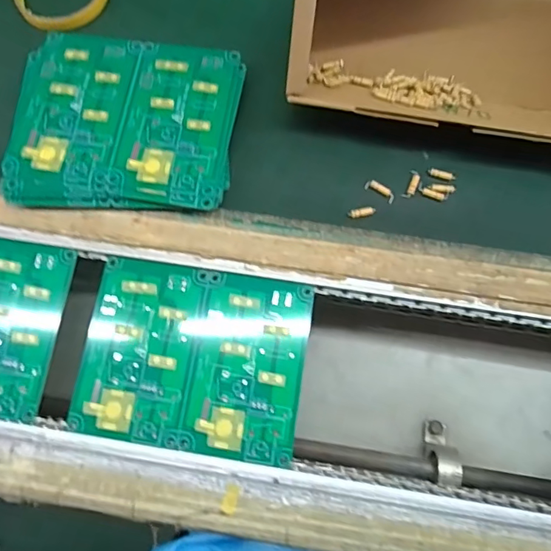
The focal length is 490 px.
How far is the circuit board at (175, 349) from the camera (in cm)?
37.5
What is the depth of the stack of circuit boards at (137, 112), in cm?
40.4
